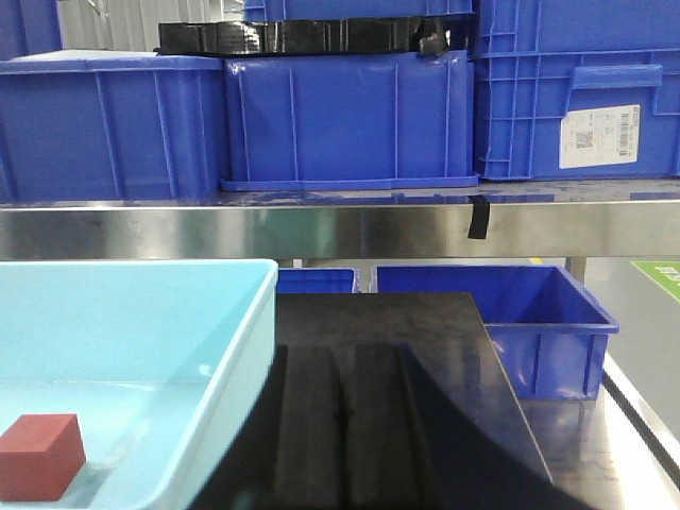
Query: depth of the red cube at [39, 457]
Use cm. Round it. Tell me briefly.
Result: About 28 cm from the camera.
Query: depth of the light blue bin at [228, 373]
Use cm. Round it. Tell me briefly.
Result: About 26 cm from the camera.
Query: depth of the point at [613, 473]
Use cm. Round it. Tell me briefly.
Result: About 89 cm from the camera.
Query: depth of the point at [582, 140]
Use cm. Round it. Tell me briefly.
Result: About 70 cm from the camera.
Query: depth of the point at [506, 241]
Use cm. Round it. Tell me briefly.
Result: About 55 cm from the camera.
Query: depth of the point at [420, 490]
Use cm. Round it. Tell me briefly.
Result: About 7 cm from the camera.
